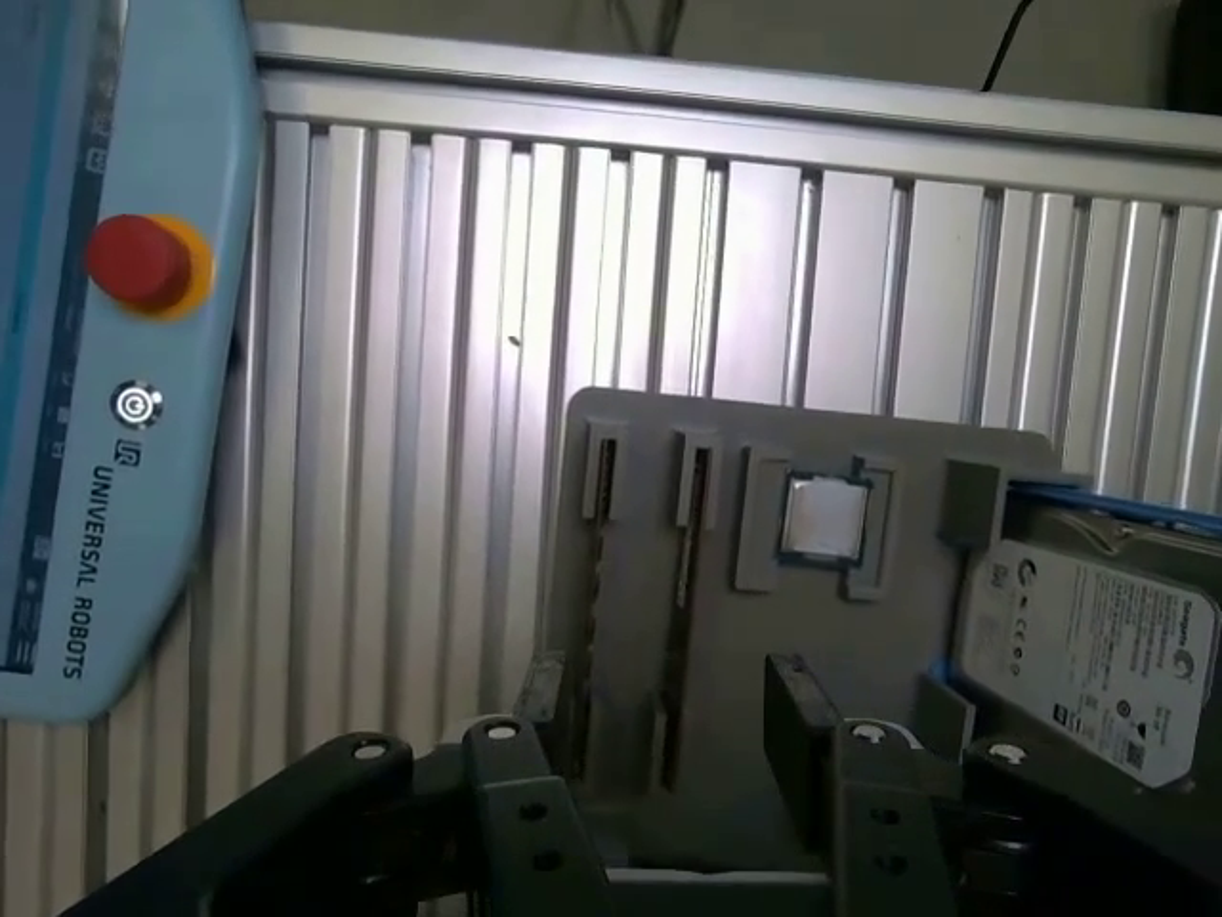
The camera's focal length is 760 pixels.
**Grasp planning: width of the small square silver processor chip? Roughly is fine.**
around 3 cm

**What's the length of the vector from the grey holder at pixel (764, 631) to the pale blue control tablet at pixel (115, 342)? Roughly is fine.**
around 27 cm

**Tell me: the grey holder or the pale blue control tablet, which is nearer the camera?**
the pale blue control tablet

**How far from the camera would you say the hard drive is? Roughly is fine.**
around 24 cm

**Calculate the distance from the hard drive at pixel (1089, 648) to the small square silver processor chip at pixel (827, 518). Roughly is fine.**
around 10 cm

